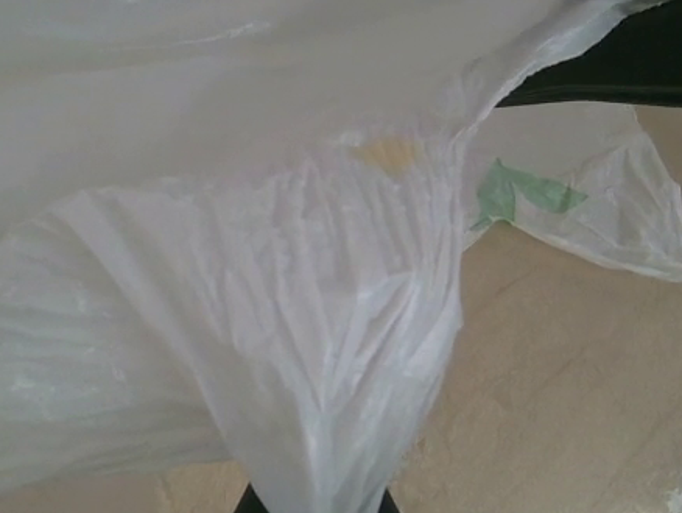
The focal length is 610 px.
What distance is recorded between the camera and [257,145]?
29.4 cm

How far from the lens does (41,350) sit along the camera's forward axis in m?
0.25

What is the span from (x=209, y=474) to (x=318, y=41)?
0.22 meters

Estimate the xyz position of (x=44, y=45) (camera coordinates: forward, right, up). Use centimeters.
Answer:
(30.0, -15.4, 10.9)

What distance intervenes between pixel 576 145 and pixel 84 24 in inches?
10.46

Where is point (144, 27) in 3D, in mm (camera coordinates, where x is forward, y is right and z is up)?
(310, -104, 121)

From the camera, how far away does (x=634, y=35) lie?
11.9 cm

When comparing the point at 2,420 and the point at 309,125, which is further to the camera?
the point at 309,125

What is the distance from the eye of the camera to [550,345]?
290mm

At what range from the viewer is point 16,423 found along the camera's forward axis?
0.25 meters

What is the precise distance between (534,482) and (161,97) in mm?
251

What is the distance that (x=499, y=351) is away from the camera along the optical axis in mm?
286

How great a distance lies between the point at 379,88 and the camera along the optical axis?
308 mm

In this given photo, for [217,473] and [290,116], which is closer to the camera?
[217,473]

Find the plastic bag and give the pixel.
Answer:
(284,321)

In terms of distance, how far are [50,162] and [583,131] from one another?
0.27 m

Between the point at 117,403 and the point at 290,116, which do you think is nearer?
the point at 117,403

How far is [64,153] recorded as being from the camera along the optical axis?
0.939 feet
